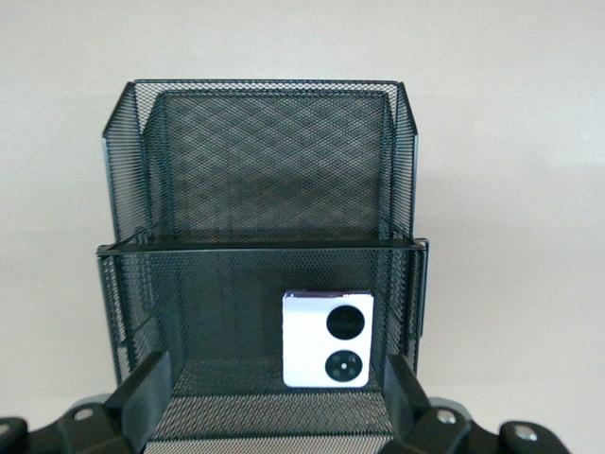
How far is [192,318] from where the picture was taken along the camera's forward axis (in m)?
0.44

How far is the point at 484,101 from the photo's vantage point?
40.6 centimetres

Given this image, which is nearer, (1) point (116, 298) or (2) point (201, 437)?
(1) point (116, 298)

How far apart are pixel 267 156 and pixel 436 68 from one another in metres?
0.21

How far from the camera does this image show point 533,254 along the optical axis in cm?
44.9

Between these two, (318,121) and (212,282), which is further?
(212,282)

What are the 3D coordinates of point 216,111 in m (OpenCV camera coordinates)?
(-0.096, -0.127, 0.394)

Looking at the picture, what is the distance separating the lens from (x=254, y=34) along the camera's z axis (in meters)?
0.38

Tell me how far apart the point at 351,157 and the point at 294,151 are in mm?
64

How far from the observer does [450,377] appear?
482 millimetres

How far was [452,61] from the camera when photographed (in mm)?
395

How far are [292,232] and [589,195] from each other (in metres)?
0.36

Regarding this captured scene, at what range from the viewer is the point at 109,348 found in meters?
0.45

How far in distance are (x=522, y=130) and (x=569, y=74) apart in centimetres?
7.6

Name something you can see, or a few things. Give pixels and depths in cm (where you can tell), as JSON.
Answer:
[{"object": "lavender flip phone", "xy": [328, 353], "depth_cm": 30.3}, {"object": "black wire rack", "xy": [124, 189]}]

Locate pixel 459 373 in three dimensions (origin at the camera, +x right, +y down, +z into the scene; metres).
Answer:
(0.205, 0.191, 0.481)

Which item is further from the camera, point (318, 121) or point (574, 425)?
point (574, 425)

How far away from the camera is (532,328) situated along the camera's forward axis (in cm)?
47.2
